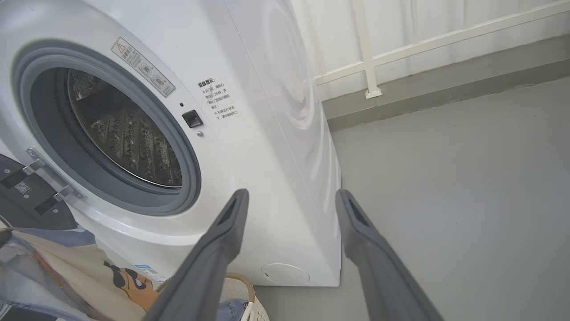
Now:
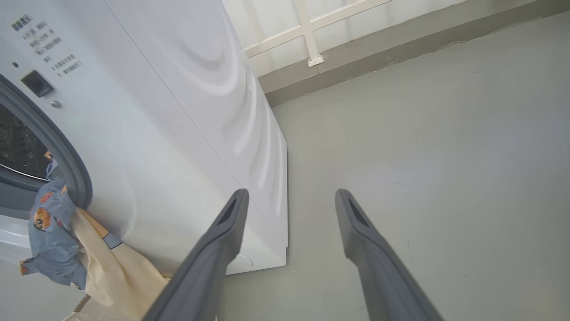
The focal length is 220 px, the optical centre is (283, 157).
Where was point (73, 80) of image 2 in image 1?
[226, 122]
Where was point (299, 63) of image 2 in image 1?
[356, 94]
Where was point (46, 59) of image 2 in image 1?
[213, 107]
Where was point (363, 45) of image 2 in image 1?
[422, 81]
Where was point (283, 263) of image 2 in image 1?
[337, 284]
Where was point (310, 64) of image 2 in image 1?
[367, 96]
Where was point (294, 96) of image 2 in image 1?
[349, 125]
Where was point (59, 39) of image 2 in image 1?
[228, 95]
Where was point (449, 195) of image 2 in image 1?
[511, 243]
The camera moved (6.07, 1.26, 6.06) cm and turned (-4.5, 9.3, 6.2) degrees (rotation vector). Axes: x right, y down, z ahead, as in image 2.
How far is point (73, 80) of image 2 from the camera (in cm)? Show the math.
Same point in image 1: (226, 122)
Lens distortion: too large to triangulate
Depth by eye ≈ 16.9 cm
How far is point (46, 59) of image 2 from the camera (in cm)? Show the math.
Same point in image 1: (213, 107)
Lens distortion: too large to triangulate
Depth by eye ≈ 15.8 cm
